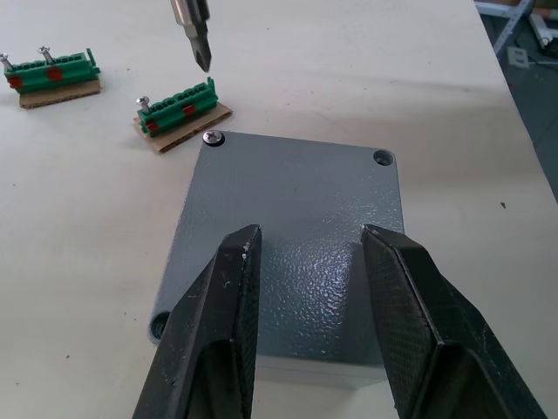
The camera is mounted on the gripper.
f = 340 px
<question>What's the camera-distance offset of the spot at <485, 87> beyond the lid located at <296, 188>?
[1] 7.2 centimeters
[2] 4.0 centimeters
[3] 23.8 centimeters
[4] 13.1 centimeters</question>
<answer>4</answer>
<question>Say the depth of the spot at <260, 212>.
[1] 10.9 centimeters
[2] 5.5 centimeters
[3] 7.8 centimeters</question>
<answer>1</answer>
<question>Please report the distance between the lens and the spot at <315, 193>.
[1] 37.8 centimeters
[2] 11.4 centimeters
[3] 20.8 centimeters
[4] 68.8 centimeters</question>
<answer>2</answer>
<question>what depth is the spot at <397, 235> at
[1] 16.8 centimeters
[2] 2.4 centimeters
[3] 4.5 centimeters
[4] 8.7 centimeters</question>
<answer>4</answer>
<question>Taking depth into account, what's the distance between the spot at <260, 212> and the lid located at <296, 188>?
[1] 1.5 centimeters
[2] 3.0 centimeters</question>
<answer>1</answer>
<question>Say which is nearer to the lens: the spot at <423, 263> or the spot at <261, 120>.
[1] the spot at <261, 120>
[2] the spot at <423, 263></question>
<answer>2</answer>
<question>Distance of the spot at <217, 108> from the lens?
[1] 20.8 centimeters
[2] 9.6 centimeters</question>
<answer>1</answer>
